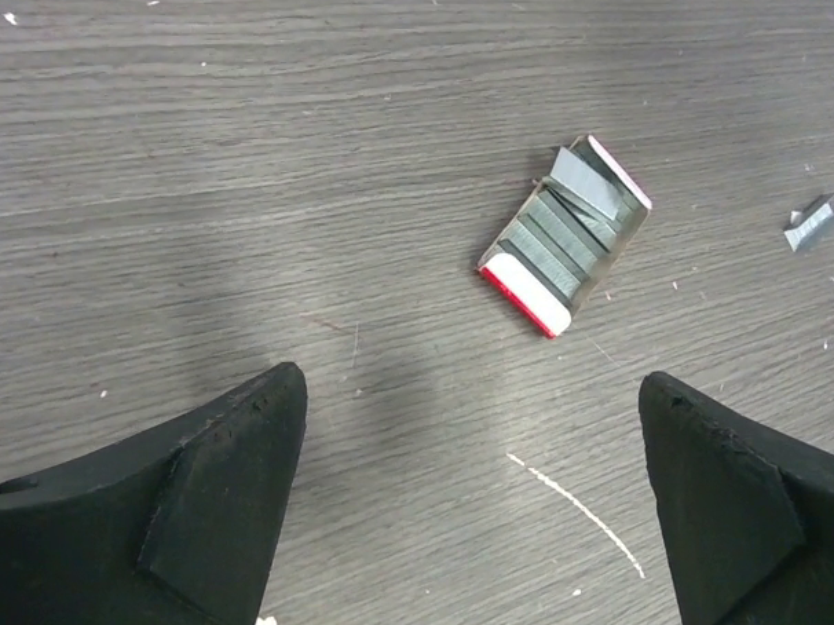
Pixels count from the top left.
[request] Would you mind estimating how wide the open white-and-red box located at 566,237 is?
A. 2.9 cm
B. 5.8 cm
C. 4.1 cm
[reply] C.
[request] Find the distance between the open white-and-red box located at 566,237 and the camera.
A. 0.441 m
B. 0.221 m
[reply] B.
